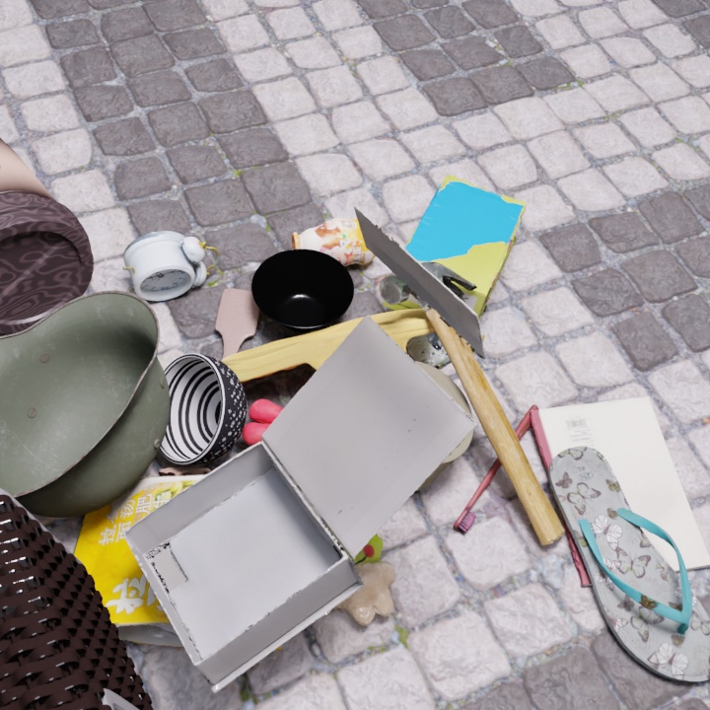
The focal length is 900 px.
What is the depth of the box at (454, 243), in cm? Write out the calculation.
Edges: (453, 176), (393, 309)
Actual size across the line of sight ≈ 18.5 cm
Apparent size = sqrt((453 - 393)^2 + (309 - 176)^2) = 146 px
Depth = focal length * actual size / apparent size = 900 * 18.5 / 146 = 114.0 cm
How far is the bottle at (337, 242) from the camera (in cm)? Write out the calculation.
Edges: (292, 241), (365, 242)
Actual size across the line of sight ≈ 9.4 cm
Apparent size = sqrt((365 - 292)^2 + (242 - 241)^2) = 73 px
Depth = focal length * actual size / apparent size = 900 * 9.4 / 73 = 115.9 cm
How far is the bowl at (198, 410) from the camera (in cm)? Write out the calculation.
Edges: (202, 354), (202, 466)
Actual size across the line of sight ≈ 12.3 cm
Apparent size = 466 - 354 = 112 px
Depth = focal length * actual size / apparent size = 900 * 12.3 / 112 = 98.8 cm
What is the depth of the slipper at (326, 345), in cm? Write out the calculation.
Edges: (227, 363), (430, 325)
Actual size across the line of sight ≈ 23.7 cm
Apparent size = sqrt((430 - 227)^2 + (363 - 325)^2) = 207 px
Depth = focal length * actual size / apparent size = 900 * 23.7 / 207 = 103.0 cm
